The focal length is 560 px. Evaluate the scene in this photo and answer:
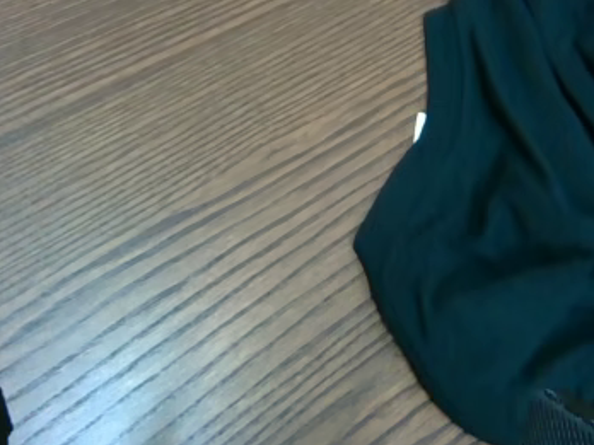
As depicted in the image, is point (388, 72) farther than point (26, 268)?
Yes

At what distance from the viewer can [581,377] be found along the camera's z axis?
26.1 centimetres

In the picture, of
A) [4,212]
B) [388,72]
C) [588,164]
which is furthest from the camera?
[388,72]

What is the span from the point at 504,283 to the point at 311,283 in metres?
0.090

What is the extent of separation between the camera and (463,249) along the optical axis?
0.283 m

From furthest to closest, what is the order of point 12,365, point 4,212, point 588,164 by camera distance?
point 588,164
point 4,212
point 12,365

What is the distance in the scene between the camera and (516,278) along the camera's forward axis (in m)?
0.264

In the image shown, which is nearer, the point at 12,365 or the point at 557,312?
the point at 12,365

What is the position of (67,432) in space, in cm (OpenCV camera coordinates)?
(-9.7, 8.9, 22.9)

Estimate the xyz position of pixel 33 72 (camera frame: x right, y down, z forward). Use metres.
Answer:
(-0.145, -0.083, 0.295)

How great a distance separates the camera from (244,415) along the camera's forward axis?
0.804 ft

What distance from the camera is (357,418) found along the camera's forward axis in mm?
253

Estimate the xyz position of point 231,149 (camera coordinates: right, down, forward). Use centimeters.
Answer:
(-3.6, -4.0, 29.7)

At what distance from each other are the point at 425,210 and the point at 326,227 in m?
0.053

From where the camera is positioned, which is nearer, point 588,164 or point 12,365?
point 12,365

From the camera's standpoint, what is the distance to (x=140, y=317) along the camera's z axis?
0.831 feet

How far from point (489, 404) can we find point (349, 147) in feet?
0.483

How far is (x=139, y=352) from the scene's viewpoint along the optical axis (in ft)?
0.812

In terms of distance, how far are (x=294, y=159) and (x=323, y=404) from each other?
0.127 meters

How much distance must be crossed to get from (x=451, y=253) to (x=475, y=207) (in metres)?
0.033

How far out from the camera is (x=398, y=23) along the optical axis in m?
0.354

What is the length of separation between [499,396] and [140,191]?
0.639ft

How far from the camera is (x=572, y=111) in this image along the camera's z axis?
1.052ft
